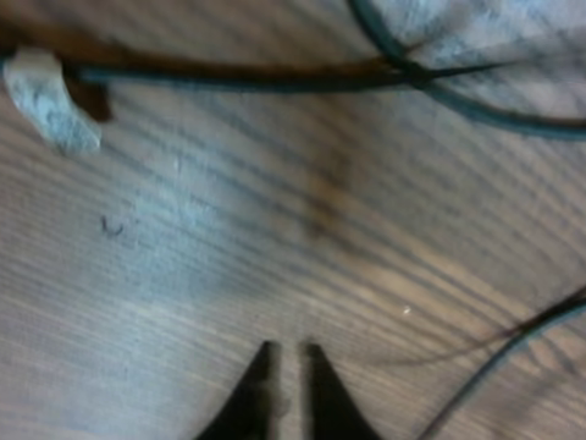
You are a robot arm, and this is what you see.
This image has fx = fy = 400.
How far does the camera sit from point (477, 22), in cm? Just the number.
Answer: 7.3
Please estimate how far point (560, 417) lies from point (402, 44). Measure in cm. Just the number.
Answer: 16.7
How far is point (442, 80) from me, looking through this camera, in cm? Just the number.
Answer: 8.0
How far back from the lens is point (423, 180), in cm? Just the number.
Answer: 9.4
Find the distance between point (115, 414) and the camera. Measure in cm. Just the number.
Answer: 16.8
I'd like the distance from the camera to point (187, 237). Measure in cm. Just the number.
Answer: 10.7
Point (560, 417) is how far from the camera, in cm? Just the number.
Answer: 16.0
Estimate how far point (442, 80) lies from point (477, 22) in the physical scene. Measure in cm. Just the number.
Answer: 1.2
